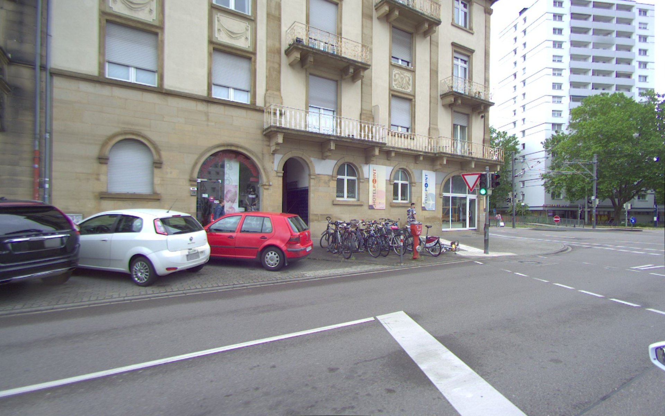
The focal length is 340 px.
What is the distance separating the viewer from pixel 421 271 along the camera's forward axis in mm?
8922

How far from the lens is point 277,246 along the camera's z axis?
8676 mm

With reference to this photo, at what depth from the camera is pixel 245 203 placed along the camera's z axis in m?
18.3

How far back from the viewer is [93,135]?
11.4 m

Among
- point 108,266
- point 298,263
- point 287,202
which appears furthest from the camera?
point 287,202

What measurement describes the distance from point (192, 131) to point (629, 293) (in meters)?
13.5

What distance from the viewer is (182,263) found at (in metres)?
7.33

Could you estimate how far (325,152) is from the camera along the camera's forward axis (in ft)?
51.4

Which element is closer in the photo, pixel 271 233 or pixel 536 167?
pixel 271 233

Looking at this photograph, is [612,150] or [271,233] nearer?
[271,233]

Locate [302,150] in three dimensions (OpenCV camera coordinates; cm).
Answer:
(-149, -259, 1550)

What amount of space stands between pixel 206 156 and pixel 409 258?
9284mm

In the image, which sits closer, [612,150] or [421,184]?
[421,184]

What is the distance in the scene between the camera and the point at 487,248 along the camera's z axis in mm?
14407

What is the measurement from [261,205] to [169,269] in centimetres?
767

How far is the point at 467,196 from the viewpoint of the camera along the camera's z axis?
73.3 ft

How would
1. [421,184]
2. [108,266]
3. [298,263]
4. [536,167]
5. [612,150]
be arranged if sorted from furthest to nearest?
[536,167] → [612,150] → [421,184] → [298,263] → [108,266]

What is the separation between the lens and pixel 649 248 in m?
14.8

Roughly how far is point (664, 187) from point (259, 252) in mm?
70693

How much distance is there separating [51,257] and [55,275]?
1046 millimetres

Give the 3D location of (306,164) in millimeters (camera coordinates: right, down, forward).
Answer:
(-1332, -2040, 15746)

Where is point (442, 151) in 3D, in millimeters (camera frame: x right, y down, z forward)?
(6094, -3199, 19284)

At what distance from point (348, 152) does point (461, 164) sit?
8.39 meters
